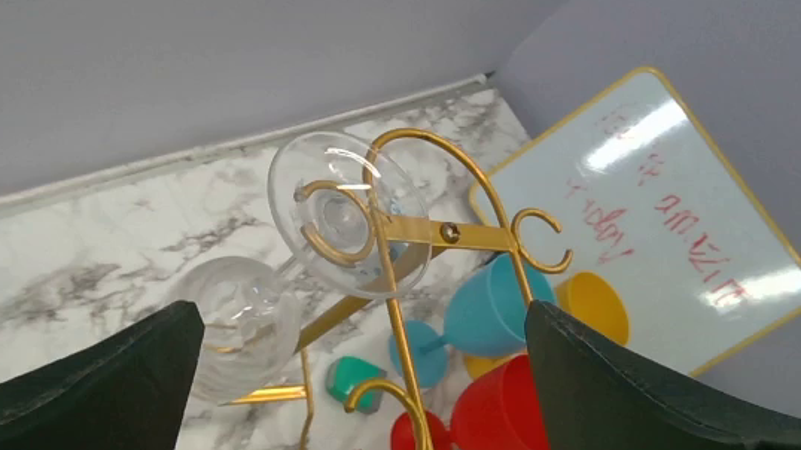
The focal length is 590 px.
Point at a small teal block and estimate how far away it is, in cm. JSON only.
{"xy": [349, 371], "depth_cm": 55.6}
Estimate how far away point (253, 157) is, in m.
0.635
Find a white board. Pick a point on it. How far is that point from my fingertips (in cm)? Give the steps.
Where the fingertips would meet: at (362, 315), depth ≈ 14.9 cm
White board: at (657, 215), depth ≈ 71.5 cm
Ahead = object depth - fingertip depth = 71.5 - 14.9 = 56.6 cm
Right of the fingertips ≈ 33.7 cm
Down from the fingertips ≈ -5.1 cm
Distance = √(ahead² + right² + down²) = √(56.6² + 33.7² + (-5.1)²) = 66.1 cm
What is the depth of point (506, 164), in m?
0.747
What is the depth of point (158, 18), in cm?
39.7
